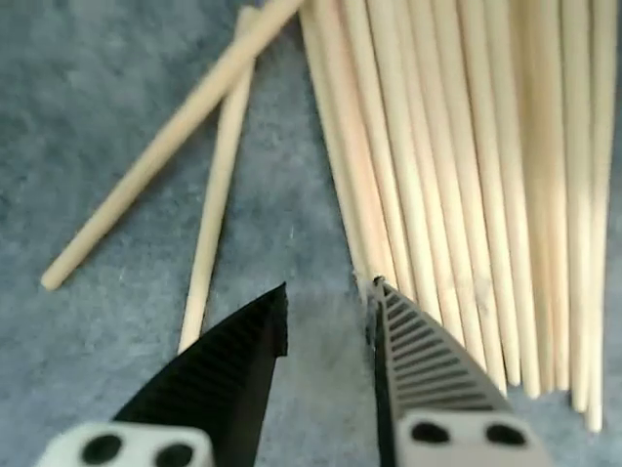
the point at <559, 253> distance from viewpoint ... 0.129 metres
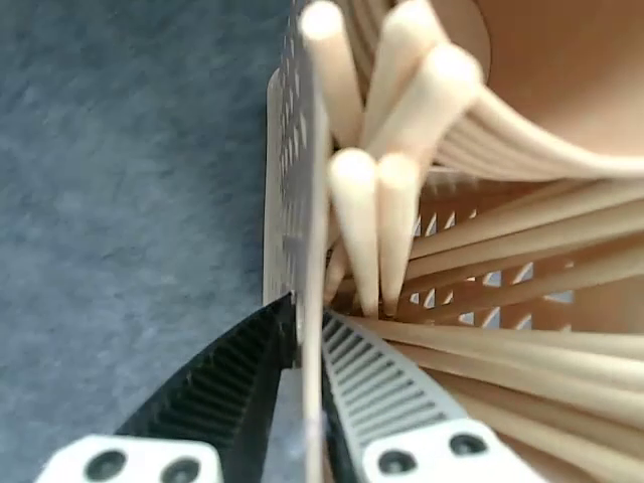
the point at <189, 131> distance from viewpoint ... 0.255 metres
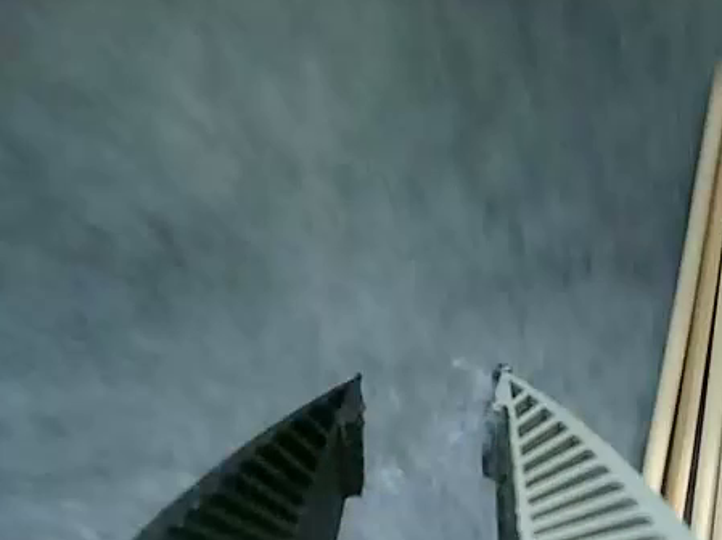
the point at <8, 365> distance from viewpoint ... 0.244 metres
